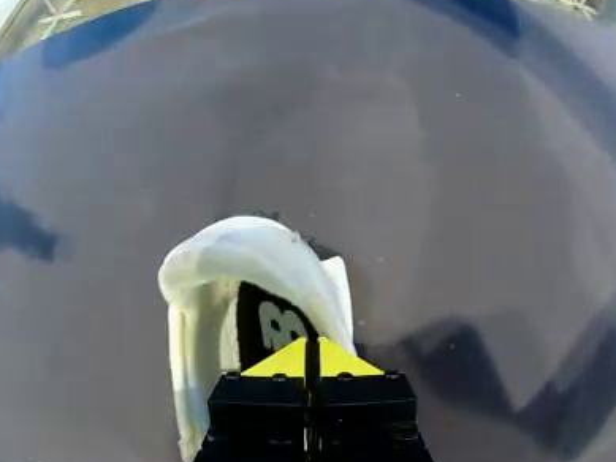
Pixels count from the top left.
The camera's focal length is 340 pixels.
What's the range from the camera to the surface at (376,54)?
247 millimetres or so.
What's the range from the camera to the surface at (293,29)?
256 millimetres or so.
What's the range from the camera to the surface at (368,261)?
211 millimetres or so.
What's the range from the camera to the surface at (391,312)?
203 millimetres or so.
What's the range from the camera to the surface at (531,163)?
223 millimetres or so.
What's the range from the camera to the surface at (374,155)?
227 millimetres or so.
